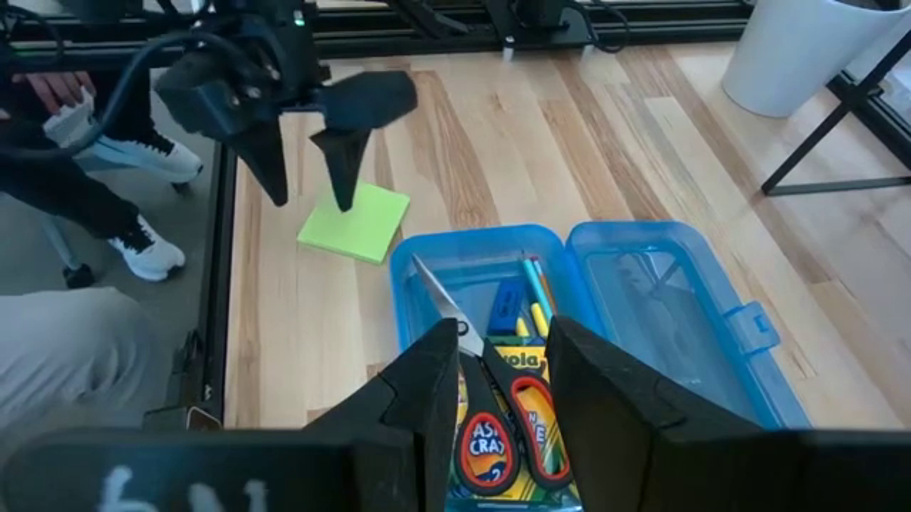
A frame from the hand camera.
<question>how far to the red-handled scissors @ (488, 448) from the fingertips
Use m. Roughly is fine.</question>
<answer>0.19 meters</answer>
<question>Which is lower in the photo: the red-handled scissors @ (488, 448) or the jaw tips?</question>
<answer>the red-handled scissors @ (488, 448)</answer>
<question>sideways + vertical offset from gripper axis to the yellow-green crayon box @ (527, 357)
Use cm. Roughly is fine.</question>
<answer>4 centimeters to the right, 12 centimeters down</answer>
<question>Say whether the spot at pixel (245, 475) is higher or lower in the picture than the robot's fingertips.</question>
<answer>lower</answer>
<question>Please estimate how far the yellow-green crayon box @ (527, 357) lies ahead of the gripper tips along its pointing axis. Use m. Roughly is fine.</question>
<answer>0.17 meters</answer>
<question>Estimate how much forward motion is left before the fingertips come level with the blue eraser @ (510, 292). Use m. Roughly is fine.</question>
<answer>0.24 meters</answer>
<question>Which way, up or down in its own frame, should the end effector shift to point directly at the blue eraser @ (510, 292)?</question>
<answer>down</answer>
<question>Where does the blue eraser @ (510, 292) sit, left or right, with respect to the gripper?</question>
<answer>right</answer>
